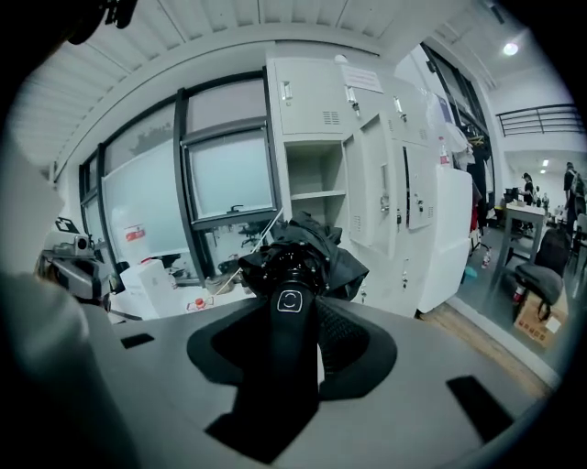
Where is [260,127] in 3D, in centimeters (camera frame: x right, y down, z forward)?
(-31.2, -96.8, 107.5)

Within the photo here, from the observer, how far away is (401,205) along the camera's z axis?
57.5cm

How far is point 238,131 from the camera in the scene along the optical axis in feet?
3.520

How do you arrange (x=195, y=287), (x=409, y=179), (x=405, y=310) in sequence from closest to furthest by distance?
(x=409, y=179) → (x=405, y=310) → (x=195, y=287)

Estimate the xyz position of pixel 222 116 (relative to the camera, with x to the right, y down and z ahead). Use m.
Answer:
(-0.703, -1.144, 1.033)

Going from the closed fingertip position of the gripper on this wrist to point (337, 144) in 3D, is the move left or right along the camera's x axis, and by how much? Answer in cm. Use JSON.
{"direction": "right", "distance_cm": 20.1}

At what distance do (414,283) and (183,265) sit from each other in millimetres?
2149

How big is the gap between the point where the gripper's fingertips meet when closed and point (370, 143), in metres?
0.487

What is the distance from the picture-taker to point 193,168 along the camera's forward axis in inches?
44.12

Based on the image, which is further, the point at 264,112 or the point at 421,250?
the point at 264,112

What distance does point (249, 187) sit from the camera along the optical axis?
48.07 inches

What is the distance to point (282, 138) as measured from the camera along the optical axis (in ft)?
1.582

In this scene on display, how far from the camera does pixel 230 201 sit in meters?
1.232

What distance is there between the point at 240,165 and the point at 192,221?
716mm

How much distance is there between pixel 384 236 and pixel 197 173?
155.7 centimetres

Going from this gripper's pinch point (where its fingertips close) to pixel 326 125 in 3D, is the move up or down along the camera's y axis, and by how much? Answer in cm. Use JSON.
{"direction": "up", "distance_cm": 49.6}

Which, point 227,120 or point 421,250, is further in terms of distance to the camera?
point 227,120

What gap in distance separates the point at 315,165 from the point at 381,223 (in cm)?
69.2

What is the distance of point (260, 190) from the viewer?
4.053ft

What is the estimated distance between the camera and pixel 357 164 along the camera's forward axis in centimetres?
44.4

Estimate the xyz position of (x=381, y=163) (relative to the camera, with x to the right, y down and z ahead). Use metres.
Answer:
(0.249, -0.199, 0.335)

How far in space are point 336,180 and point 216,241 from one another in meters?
1.289

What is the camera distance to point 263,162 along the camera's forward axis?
3.877 feet

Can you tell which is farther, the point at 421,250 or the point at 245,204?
the point at 245,204

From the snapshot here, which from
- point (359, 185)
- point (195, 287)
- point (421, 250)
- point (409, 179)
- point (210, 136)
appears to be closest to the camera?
point (359, 185)

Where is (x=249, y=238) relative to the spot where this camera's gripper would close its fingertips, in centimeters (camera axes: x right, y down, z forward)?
(-44.2, 0.5, 126.7)

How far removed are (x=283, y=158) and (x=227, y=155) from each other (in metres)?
0.975
